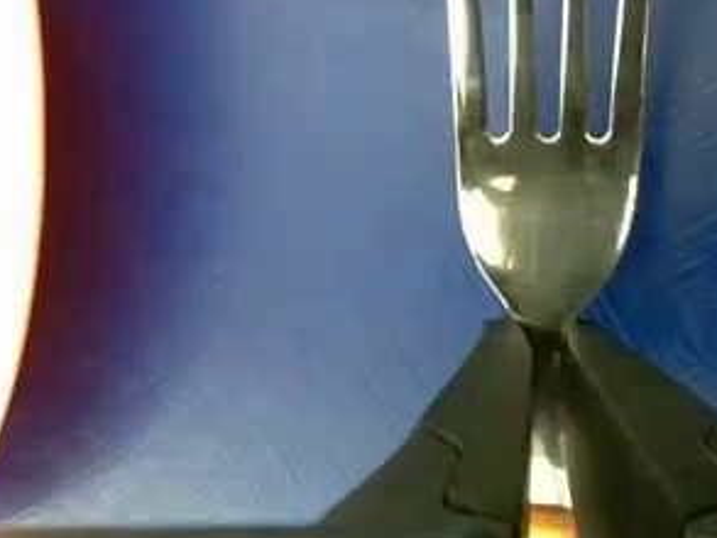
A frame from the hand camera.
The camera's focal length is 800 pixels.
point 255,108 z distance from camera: 136 millimetres
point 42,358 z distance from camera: 169 millimetres
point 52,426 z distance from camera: 172 millimetres
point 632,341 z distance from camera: 115 millimetres
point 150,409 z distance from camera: 160 millimetres
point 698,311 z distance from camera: 111 millimetres
